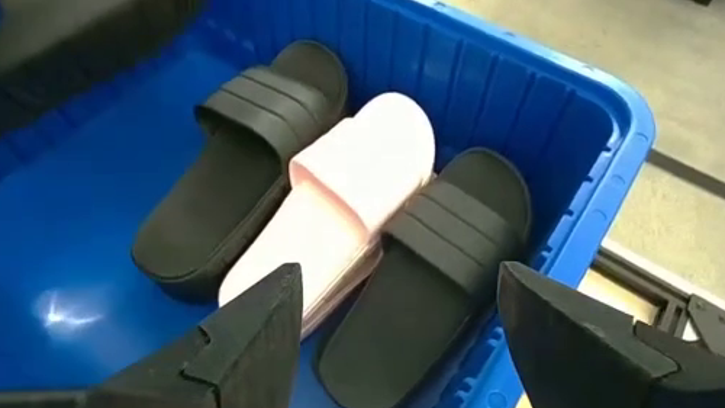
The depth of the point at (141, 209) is 51.4 centimeters.
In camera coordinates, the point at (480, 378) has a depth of 23.4 centimeters.
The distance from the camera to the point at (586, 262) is 26.2 centimeters.
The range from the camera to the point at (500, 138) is 41.9 centimeters.
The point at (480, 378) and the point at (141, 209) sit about 41.6 centimeters from each other.
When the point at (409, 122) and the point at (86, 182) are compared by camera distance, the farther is the point at (86, 182).
